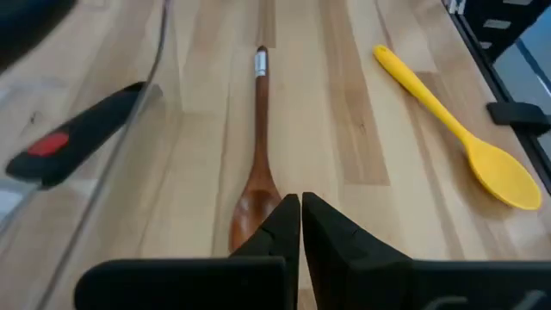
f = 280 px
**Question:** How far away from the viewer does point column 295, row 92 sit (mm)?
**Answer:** Approximately 259 millimetres

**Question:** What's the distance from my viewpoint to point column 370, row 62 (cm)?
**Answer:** Approximately 29.4 centimetres

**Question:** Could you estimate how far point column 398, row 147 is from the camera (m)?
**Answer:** Approximately 0.240 metres

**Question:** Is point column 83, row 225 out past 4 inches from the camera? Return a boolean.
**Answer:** True

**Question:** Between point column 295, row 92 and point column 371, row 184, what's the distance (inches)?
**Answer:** Approximately 4.2 inches

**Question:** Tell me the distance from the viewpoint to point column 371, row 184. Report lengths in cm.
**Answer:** Approximately 21.8 centimetres

